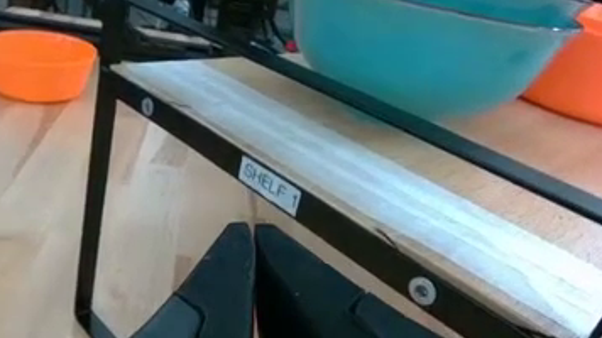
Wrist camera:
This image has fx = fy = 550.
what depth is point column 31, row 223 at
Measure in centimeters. ~35.5 centimeters
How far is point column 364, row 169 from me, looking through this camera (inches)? ~7.7 inches
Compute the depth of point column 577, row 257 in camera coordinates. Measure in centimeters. ~17.1 centimeters
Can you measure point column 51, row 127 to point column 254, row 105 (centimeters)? ~33.7 centimeters
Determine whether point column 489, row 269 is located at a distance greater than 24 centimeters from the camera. no
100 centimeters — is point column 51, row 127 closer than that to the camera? yes
